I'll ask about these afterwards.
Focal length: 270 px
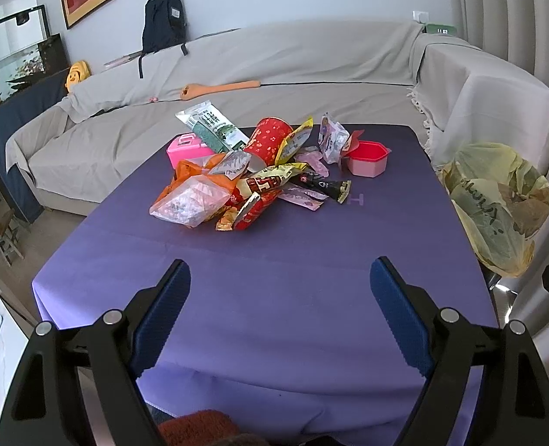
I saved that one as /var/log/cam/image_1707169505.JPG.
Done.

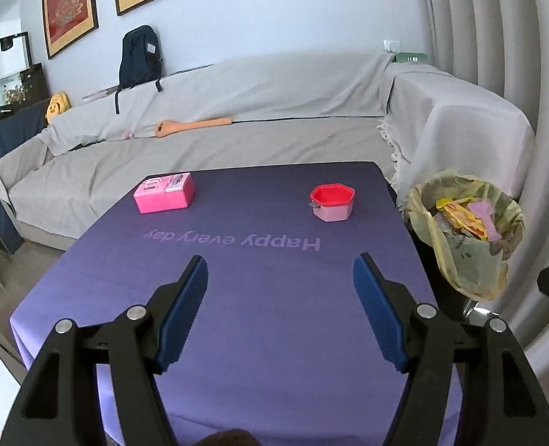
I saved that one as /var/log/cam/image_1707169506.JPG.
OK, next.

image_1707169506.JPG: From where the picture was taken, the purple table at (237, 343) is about 25 centimeters away.
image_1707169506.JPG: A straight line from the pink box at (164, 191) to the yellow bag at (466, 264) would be 53 centimeters long.
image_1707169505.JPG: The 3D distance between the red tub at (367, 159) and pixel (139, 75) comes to 145 centimeters.
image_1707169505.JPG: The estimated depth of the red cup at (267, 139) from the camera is 41 centimeters.
